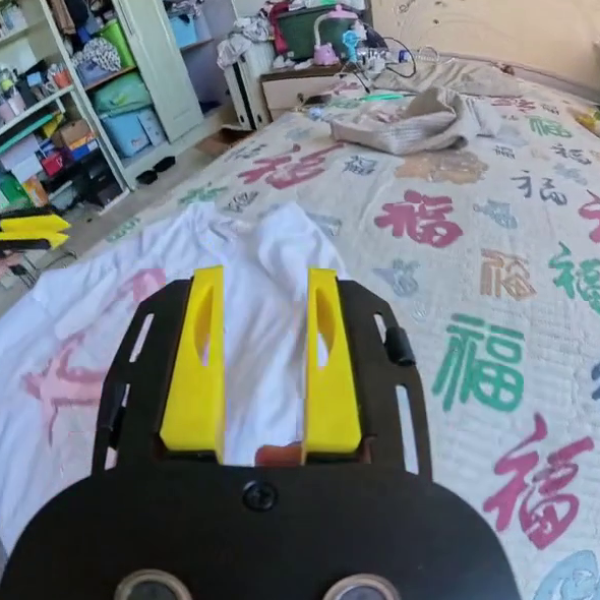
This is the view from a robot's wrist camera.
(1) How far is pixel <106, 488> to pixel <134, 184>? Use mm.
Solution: I'd say 2205 mm.
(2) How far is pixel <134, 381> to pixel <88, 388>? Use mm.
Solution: I'd say 314 mm.
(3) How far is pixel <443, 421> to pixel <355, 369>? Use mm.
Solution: I'd say 201 mm.
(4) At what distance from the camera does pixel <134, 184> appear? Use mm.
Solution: The camera is 1717 mm from pixel <134, 184>.
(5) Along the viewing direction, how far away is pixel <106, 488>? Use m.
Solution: 0.041 m or so.
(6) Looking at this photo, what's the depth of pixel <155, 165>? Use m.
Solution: I'd say 1.805 m.
